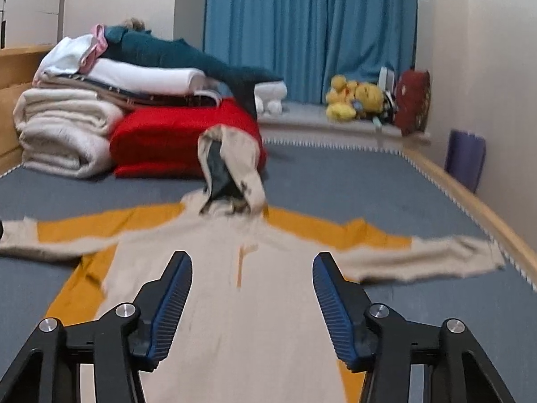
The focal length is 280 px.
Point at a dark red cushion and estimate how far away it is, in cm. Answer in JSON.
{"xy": [154, 141], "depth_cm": 92.2}
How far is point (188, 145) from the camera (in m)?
0.927
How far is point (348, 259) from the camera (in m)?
0.573
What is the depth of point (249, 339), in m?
0.395
